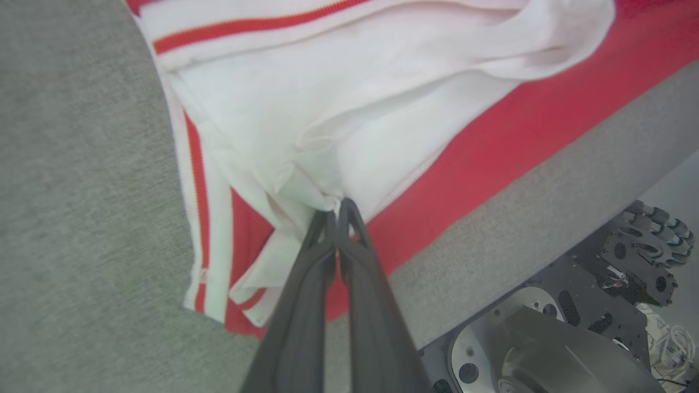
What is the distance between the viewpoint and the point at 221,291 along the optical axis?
10.7 centimetres

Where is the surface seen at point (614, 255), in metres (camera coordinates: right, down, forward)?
(0.463, 0.119, 0.443)

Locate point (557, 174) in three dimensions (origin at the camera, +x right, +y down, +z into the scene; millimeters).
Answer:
(116, -8, 145)

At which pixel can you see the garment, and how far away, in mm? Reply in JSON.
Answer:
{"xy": [383, 109], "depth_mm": 111}

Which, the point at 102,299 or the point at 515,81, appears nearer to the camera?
the point at 102,299

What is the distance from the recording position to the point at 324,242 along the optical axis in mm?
83

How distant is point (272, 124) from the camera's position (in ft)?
0.342

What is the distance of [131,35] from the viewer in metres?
0.098

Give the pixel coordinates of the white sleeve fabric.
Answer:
[328,199]

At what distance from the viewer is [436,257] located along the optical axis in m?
0.132

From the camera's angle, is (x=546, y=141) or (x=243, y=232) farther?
(x=546, y=141)

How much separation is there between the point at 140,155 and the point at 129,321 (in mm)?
66

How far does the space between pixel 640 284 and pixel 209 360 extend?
67.9cm

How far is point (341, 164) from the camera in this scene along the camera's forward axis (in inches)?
4.30

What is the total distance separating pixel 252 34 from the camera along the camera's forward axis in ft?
0.332

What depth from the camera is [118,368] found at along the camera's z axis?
0.101 metres

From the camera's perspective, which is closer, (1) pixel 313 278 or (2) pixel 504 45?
(1) pixel 313 278

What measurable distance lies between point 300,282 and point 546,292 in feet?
1.670

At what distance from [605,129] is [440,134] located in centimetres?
11.7
